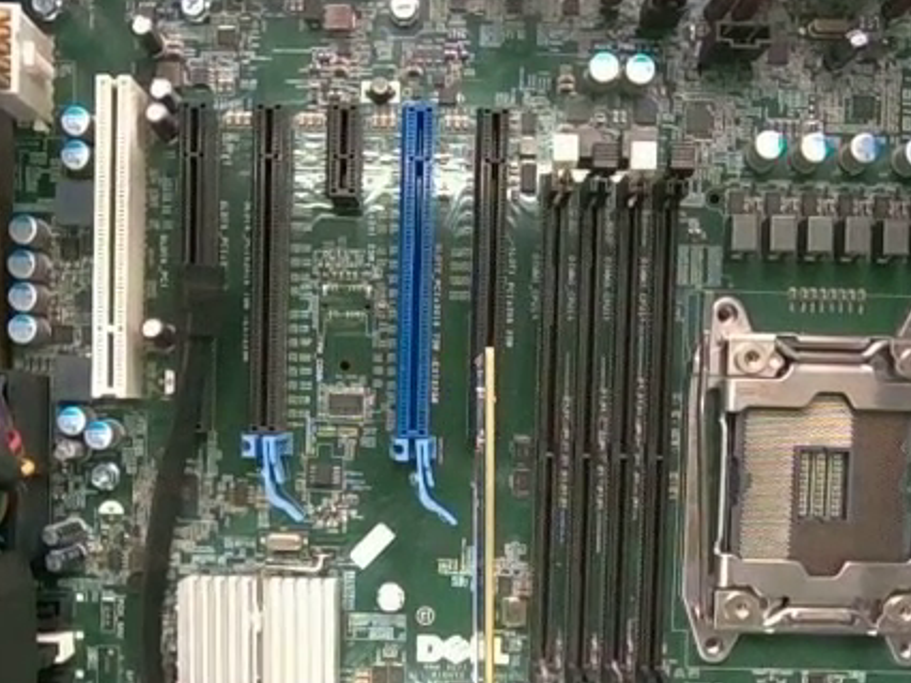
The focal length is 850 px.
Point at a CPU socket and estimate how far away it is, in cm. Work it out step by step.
Location: (820, 459)
Edges: (815, 634), (825, 334)
Span in pixels = √((825 − 815)² + (634 − 334)²) = 300 px
True span ≈ 8.3 cm
Distance = focal length × true span ÷ span in pixels = 850 × 8.3 ÷ 300 = 23.5 cm
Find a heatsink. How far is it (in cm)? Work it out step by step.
Location: (257, 651)
Edges: (178, 653), (338, 653)
Span in pixels = 338 − 178 = 160 px
True span ≈ 4.4 cm
Distance = focal length × true span ÷ span in pixels = 850 × 4.4 ÷ 160 = 23.4 cm
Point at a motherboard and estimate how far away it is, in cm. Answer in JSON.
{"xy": [610, 373], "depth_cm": 23.6}
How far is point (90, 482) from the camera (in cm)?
24.1
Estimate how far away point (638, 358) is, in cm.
23.6
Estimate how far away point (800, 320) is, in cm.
23.6
